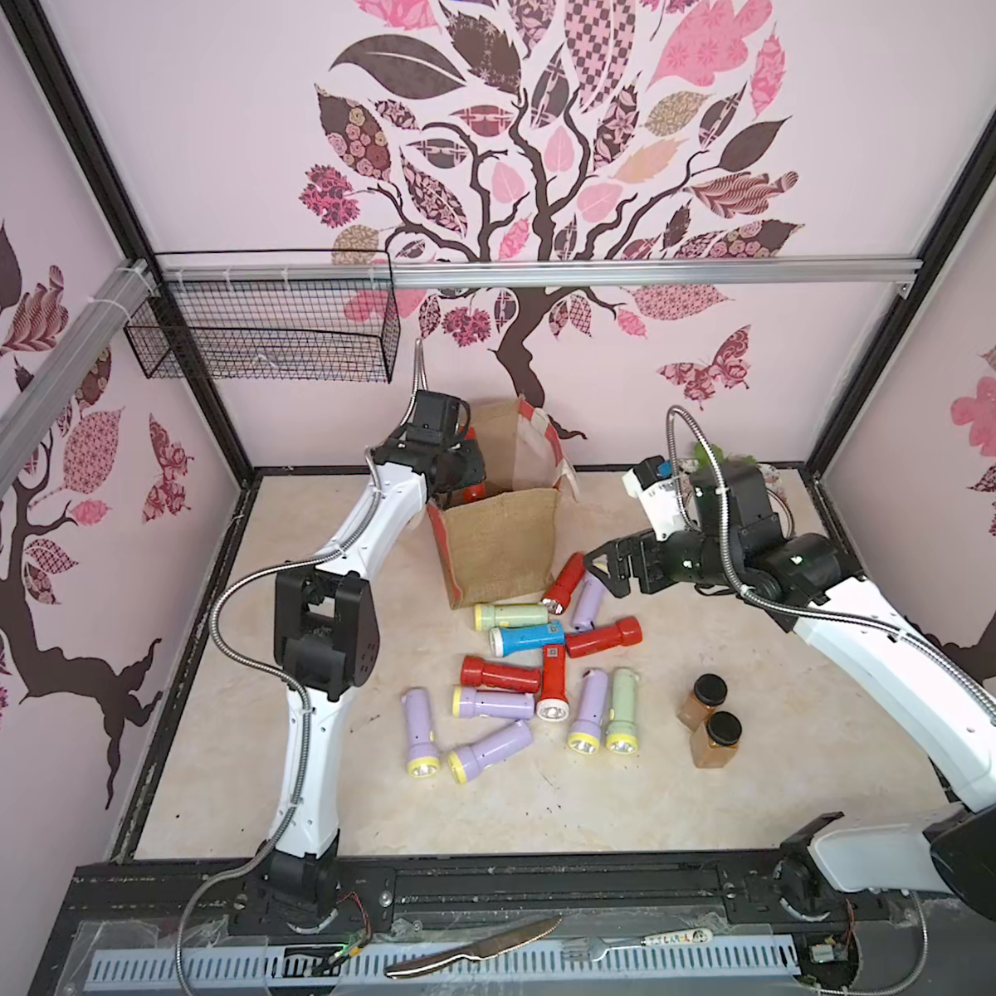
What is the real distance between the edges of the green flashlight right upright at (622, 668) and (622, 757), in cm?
12.6
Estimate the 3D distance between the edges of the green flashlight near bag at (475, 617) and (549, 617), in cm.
12.2
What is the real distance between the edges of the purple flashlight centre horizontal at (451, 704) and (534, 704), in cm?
12.2
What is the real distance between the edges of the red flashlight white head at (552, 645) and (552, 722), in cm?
11.6
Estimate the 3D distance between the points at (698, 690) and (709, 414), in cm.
59.7
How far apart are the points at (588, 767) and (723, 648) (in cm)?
30.3
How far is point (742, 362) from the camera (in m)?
1.122
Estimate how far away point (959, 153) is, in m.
0.847
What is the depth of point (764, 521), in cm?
57.5
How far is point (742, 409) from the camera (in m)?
1.194
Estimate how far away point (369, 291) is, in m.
0.940
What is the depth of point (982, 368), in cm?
84.7
